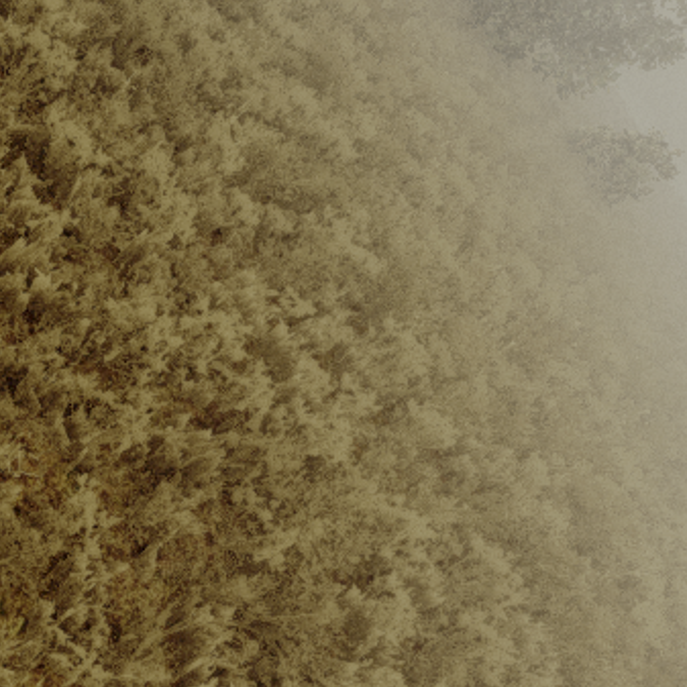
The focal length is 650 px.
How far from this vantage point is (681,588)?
10.4 meters

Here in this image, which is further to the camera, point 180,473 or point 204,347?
point 204,347

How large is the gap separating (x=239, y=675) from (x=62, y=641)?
1.50 m

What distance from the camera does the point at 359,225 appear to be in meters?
8.01

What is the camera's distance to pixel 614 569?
9.01m

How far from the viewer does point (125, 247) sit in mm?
4748

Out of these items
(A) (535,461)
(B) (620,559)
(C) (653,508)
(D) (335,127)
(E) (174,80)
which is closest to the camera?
(E) (174,80)

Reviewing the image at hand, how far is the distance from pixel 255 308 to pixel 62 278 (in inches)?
72.5

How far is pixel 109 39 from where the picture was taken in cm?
569

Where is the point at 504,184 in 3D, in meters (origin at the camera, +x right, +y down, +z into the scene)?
(3.06, -3.19, 13.38)

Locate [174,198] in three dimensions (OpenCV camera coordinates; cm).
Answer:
(-137, -117, 503)

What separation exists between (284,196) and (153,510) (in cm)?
366

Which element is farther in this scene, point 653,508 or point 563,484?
point 653,508

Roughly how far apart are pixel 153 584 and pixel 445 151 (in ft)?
31.7

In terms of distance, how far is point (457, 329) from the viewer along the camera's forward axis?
7.99 metres

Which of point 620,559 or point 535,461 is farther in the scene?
point 620,559

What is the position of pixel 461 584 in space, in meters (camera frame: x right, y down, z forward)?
(0.95, 2.03, 6.04)

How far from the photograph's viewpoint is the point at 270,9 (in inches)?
313

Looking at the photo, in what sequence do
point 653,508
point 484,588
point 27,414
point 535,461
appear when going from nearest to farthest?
point 27,414 → point 484,588 → point 535,461 → point 653,508

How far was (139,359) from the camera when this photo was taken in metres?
4.26

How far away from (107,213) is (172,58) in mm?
2527

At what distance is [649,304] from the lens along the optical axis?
17.4 metres

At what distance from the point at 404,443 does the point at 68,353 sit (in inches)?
134
